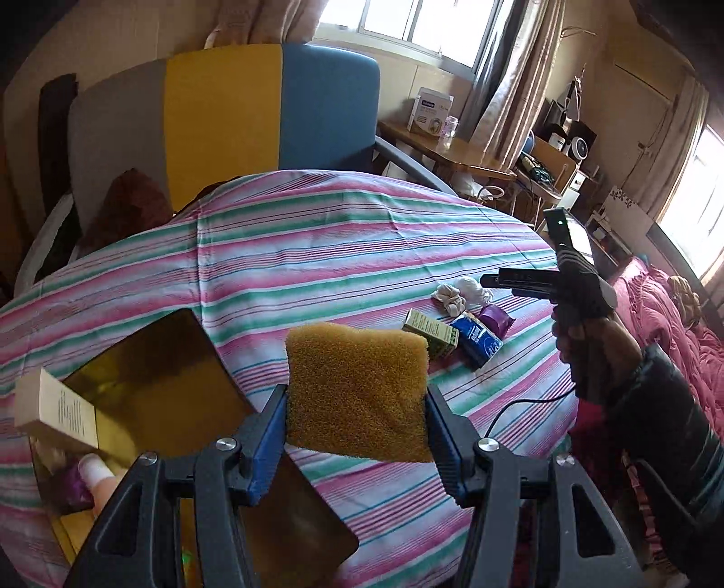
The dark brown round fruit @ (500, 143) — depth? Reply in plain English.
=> No dark brown round fruit in view, so I can't say.
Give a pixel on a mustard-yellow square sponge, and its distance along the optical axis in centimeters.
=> (357, 391), 10.5 centimetres
